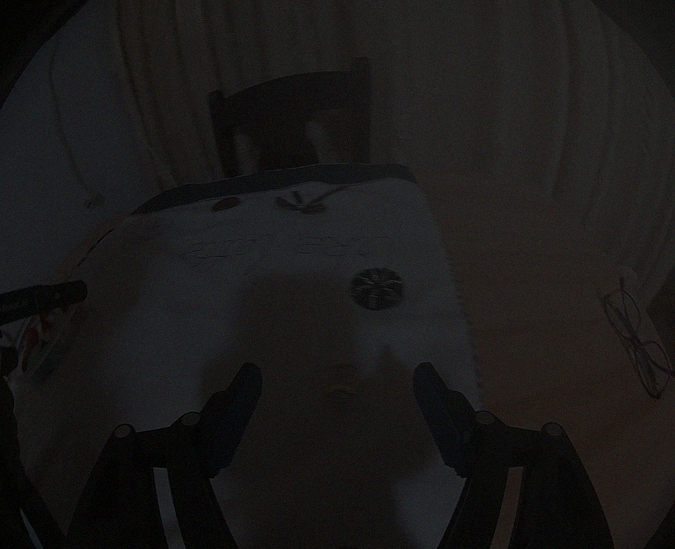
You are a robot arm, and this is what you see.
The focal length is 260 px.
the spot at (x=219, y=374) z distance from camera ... 17 cm
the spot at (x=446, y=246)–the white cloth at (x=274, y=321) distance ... 18 cm
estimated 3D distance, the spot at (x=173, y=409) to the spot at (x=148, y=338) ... 9 cm
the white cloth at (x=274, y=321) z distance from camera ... 20 cm
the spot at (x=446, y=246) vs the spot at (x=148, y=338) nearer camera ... the spot at (x=148, y=338)
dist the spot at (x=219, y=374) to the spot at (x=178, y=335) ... 7 cm
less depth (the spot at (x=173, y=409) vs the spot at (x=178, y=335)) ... the spot at (x=173, y=409)
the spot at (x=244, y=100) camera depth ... 45 cm
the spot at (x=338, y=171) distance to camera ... 40 cm
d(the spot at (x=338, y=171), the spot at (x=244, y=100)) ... 34 cm
